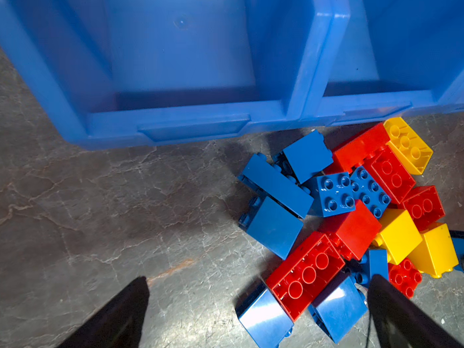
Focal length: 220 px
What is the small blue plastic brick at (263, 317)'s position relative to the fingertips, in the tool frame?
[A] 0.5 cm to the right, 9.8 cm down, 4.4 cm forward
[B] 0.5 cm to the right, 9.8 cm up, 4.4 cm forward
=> A
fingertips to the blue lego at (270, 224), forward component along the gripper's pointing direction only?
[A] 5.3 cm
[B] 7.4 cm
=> B
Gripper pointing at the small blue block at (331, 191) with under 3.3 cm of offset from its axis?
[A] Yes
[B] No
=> B
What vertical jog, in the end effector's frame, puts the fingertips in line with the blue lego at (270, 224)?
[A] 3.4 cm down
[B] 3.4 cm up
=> A
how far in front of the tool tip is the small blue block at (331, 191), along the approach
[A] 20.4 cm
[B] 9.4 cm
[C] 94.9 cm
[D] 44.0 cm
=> B
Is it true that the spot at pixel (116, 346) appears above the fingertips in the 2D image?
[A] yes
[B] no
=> B
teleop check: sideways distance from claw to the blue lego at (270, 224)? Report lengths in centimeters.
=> 1.0 cm to the right
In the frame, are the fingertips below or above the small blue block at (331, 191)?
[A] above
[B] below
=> B
